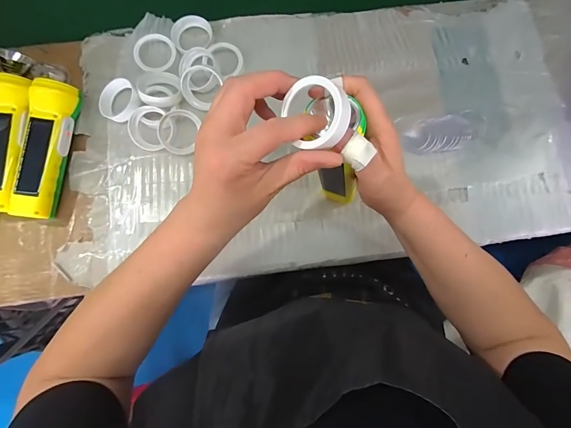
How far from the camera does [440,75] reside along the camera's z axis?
1.364 ft

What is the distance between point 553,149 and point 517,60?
13.1 centimetres

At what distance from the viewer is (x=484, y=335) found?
31.3cm

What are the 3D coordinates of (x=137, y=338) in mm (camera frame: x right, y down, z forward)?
(-128, 108, 305)

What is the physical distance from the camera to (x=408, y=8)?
1.427ft

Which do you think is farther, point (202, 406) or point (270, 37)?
point (270, 37)

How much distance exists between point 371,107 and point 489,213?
0.789 ft

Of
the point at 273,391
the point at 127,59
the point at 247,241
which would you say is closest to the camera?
the point at 273,391

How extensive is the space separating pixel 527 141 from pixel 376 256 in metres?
0.250

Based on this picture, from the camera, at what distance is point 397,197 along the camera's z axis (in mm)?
278

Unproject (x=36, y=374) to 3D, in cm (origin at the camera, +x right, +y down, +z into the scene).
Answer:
(-20.6, 13.3, 29.8)

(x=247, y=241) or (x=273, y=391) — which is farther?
(x=247, y=241)

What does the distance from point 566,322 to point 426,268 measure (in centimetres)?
39.3

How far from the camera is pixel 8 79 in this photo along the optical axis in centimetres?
41.4

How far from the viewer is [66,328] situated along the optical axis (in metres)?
0.311

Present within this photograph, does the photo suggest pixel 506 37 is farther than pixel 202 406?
Yes

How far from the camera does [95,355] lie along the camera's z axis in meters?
0.293

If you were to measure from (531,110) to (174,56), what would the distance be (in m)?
0.475

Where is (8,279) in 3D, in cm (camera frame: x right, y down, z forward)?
(-33.2, 7.7, 42.8)

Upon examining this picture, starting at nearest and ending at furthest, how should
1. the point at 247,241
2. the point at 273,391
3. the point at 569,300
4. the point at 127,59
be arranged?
the point at 273,391 < the point at 247,241 < the point at 127,59 < the point at 569,300

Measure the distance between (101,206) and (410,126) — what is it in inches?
15.83

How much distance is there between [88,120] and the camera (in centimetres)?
44.1

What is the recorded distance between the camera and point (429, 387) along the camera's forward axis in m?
0.205
